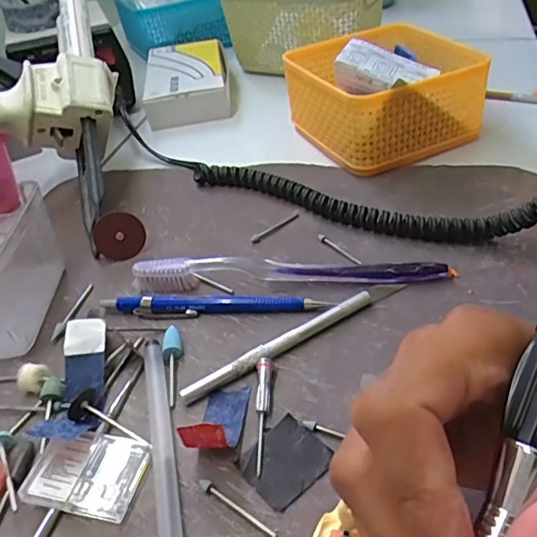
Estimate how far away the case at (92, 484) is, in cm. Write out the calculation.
Edges: (36, 458), (140, 482)
Actual span across the view ≈ 4.7 cm
Span in the image = √((140 − 36)² + (482 − 458)²) = 107 px
Focal length ≈ 540 px
Distance = focal length × actual span ÷ span in the image = 540 × 4.7 ÷ 107 = 23.7 cm
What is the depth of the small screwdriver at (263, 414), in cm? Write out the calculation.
Edges: (266, 357), (260, 477)
Actual span across the view ≈ 5.7 cm
Span in the image = √((266 − 260)² + (477 − 357)²) = 120 px
Distance = focal length × actual span ÷ span in the image = 540 × 5.7 ÷ 120 = 25.6 cm
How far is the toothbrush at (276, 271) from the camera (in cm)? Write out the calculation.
Edges: (134, 277), (449, 265)
Actual span across the view ≈ 18.9 cm
Span in the image = √((449 − 134)² + (277 − 265)²) = 315 px
Distance = focal length × actual span ÷ span in the image = 540 × 18.9 ÷ 315 = 32.4 cm
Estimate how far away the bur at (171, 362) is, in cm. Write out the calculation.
Edges: (167, 328), (175, 406)
Actual span across the view ≈ 4.1 cm
Span in the image = √((175 − 167)² + (406 − 328)²) = 78 px
Distance = focal length × actual span ÷ span in the image = 540 × 4.1 ÷ 78 = 28.4 cm
